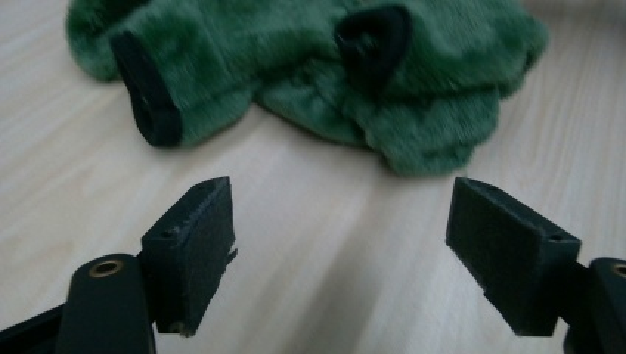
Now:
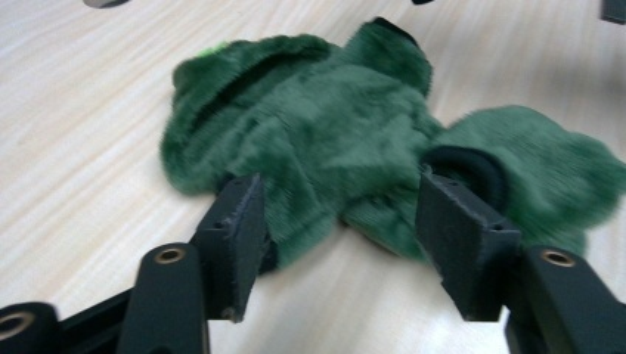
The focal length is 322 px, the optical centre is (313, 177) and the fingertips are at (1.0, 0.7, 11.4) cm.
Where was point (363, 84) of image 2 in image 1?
out of view
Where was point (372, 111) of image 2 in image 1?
out of view
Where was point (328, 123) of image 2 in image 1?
out of view
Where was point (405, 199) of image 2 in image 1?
[321, 72]
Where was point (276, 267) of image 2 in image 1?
[182, 138]
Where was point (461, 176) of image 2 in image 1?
[373, 36]
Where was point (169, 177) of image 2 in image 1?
[76, 58]
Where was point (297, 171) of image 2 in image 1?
[205, 38]
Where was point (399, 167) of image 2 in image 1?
[311, 30]
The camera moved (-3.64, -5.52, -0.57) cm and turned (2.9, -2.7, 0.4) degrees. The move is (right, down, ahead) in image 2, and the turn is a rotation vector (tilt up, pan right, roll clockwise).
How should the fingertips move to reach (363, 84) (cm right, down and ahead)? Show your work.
Match in image 1: out of view, so can't triangulate
Estimated depth ≈ 18.9 cm
Right of the camera = (x - centre x) × depth / focal length = (363 - 313) × 18.9 / 322 = 2.9 cm
Down from the camera = (y - centre y) × depth / focal length = (84 - 177) × 18.9 / 322 = -5.5 cm
From the fingertips = (right, down, depth) - fingertips = (2.9, -5.5, 18.9) - (1.0, 0.7, 11.4) = (1.9, -6.2, 7.5) cm
Would the fingertips close on that exact spot? no
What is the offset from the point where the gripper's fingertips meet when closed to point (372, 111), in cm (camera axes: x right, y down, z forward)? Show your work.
Match in image 1: out of view, so can't triangulate
Estimated depth ≈ 18.2 cm
Right of the camera = (x - centre x) × depth / focal length = (372 - 313) × 18.2 / 322 = 3.3 cm
Down from the camera = (y - centre y) × depth / focal length = (111 - 177) × 18.2 / 322 = -3.7 cm
From the fingertips = (right, down, depth) - fingertips = (3.3, -3.7, 18.2) - (1.0, 0.7, 11.4) = (2.3, -4.4, 6.8) cm
Would the fingertips close on that exact spot? no
